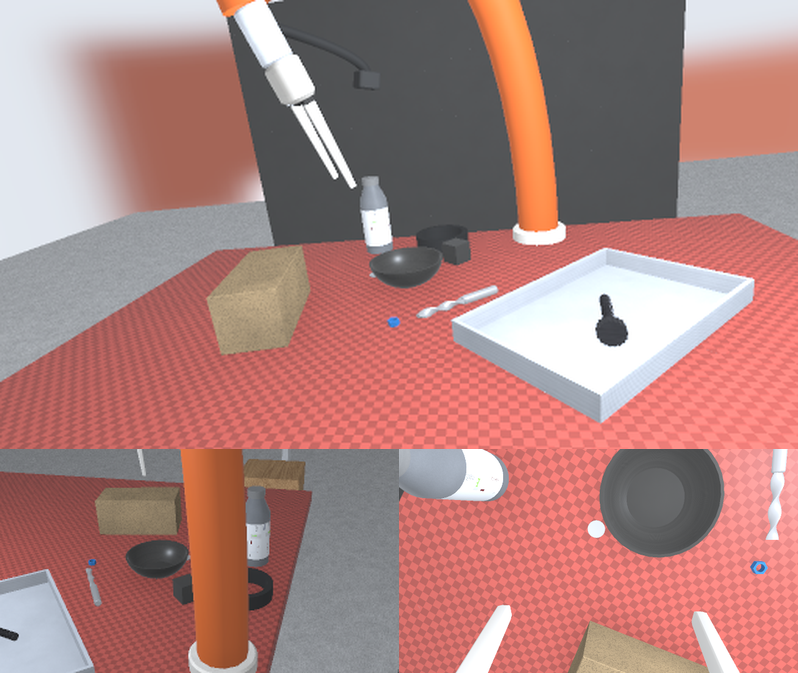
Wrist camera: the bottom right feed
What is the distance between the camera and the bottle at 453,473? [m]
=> About 0.18 m
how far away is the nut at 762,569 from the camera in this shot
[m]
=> About 0.28 m
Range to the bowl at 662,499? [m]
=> About 0.27 m
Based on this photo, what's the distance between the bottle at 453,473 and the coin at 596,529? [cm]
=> About 14 cm
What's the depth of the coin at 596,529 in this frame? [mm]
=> About 280 mm
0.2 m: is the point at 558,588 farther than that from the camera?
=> Yes
